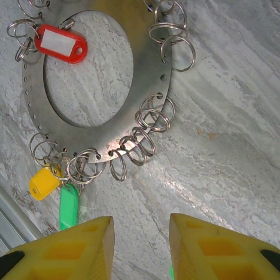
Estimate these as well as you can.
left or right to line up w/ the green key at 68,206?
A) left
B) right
A
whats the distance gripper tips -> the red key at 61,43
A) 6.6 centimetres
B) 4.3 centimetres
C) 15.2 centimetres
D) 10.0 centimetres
C
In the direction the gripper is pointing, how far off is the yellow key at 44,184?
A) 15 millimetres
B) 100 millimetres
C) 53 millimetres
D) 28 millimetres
B
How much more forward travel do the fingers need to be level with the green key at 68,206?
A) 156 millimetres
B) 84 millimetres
B
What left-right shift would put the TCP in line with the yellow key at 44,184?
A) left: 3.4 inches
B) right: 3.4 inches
A
